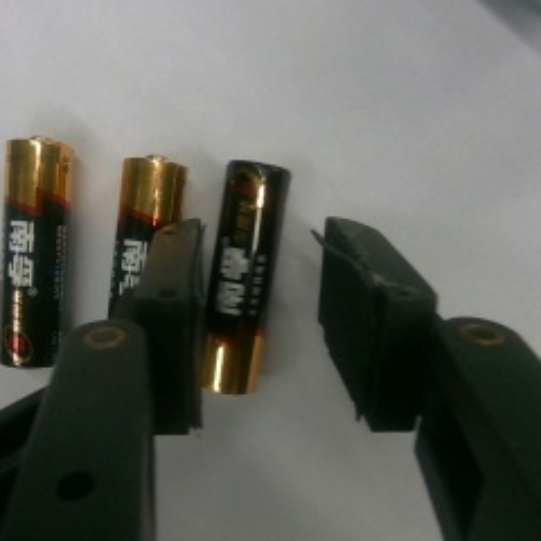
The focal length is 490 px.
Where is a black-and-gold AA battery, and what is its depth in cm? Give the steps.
Pixel: (39, 158)
Edge pixels: (30, 367), (40, 139)
Span in pixels = √((40 − 30)² + (367 − 139)²) = 228 px
True span ≈ 4.9 cm
Distance from the camera = focal length × true span ÷ span in pixels = 490 × 4.9 ÷ 228 = 10.5 cm
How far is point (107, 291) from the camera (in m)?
0.12
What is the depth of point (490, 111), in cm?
11.0
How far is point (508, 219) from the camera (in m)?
0.11
